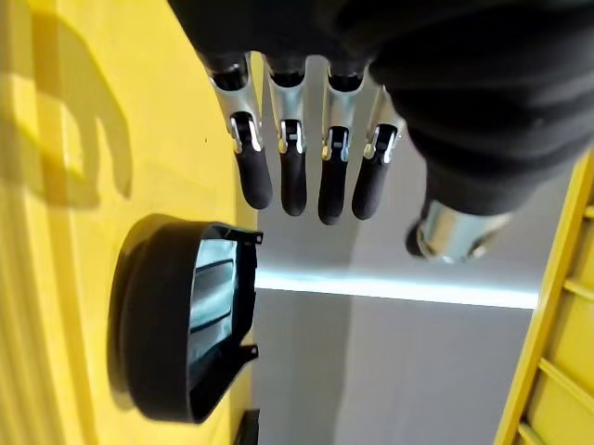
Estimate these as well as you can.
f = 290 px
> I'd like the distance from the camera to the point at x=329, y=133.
The depth is 5.4 inches.
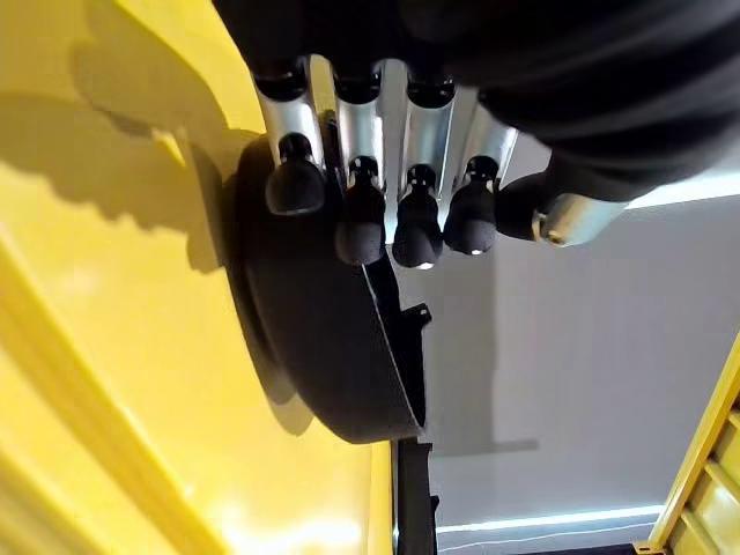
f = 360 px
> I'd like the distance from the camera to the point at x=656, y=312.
The depth is 34.7 inches.
